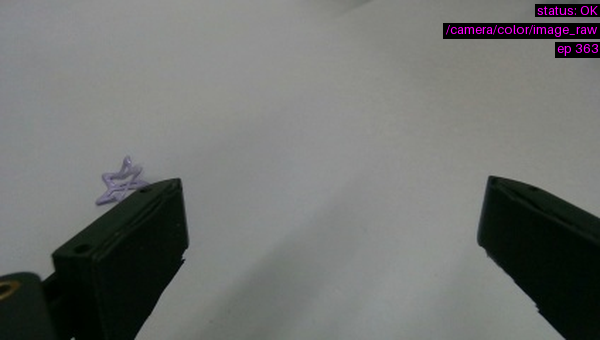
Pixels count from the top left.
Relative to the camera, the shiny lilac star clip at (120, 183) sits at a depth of 16.9cm.
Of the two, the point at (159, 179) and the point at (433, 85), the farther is the point at (433, 85).
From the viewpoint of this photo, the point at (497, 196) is 7.9cm away.
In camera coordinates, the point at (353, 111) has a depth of 21.6cm.
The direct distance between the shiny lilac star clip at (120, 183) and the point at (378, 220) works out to 14.3cm.
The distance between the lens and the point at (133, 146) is 18.5cm.
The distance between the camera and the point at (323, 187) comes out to 17.7cm.
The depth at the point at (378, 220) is 16.7cm.
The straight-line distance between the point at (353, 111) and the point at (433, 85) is 7.5cm.
